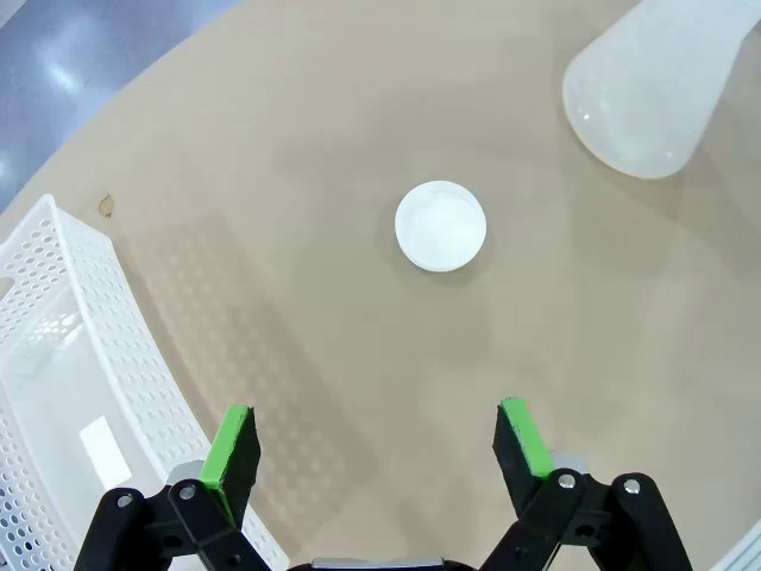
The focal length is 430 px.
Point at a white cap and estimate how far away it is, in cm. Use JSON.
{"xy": [440, 225], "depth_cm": 24.9}
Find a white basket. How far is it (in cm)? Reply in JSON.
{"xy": [83, 365], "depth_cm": 26.7}
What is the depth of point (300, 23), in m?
0.287
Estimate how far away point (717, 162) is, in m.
0.241
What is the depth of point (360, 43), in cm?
27.9
